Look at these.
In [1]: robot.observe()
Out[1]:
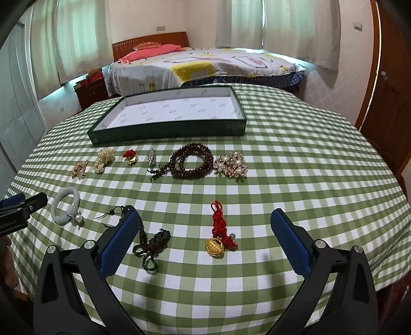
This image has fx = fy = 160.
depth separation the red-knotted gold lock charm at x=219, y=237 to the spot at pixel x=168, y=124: 0.116 m
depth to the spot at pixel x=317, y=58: 0.976 m
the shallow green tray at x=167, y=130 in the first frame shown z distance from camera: 0.272 m
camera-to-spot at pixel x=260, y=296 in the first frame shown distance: 0.103 m
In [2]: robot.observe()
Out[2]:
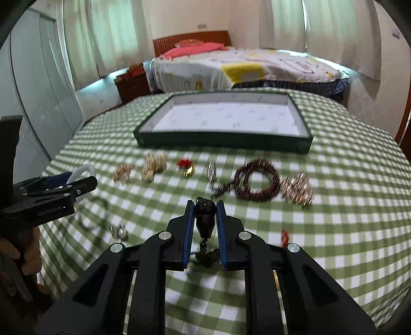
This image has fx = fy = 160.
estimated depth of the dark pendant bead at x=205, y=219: 0.118 m
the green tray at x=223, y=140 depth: 0.256 m
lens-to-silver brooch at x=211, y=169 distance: 0.233 m
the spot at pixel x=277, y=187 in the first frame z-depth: 0.196 m
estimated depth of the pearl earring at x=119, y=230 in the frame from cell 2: 0.163 m
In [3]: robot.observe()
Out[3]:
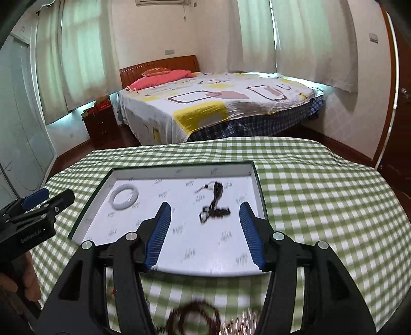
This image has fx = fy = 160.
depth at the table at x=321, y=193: 0.254 m
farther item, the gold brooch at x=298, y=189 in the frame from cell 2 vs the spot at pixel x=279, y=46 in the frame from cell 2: the spot at pixel x=279, y=46 in the frame from cell 2
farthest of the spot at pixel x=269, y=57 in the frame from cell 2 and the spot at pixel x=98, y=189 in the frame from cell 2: the spot at pixel x=269, y=57 in the frame from cell 2
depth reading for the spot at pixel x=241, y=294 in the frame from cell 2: 0.110 m
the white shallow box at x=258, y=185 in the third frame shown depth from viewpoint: 0.254 m
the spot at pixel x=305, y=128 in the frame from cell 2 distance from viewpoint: 0.238 m
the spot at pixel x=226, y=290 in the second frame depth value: 0.116 m
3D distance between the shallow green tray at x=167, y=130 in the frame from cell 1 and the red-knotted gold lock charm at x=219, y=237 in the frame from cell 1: 0.202 m
